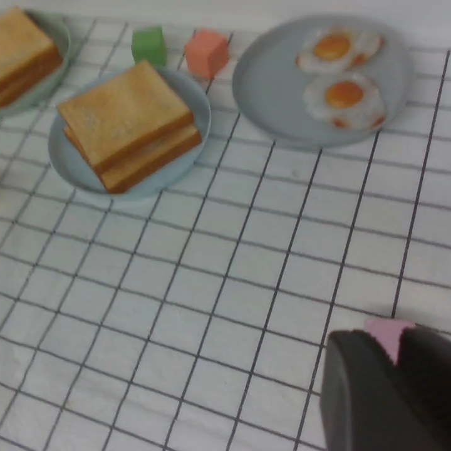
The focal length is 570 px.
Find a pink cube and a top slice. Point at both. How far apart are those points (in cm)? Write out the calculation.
Pink cube: pixel (207, 47), depth ≈ 65.0 cm
Top slice: pixel (131, 110), depth ≈ 61.0 cm
Difference in the image plane ≈ 11.6 cm
Depth difference = 65.0 − 61.0 = 4.0 cm
Total distance = √(difference in the image plane² + depth difference²) = √(11.6² + 4.0²) = 12.3 cm
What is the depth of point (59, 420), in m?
0.499
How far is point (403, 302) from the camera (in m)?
0.480
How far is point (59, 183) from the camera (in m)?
0.650
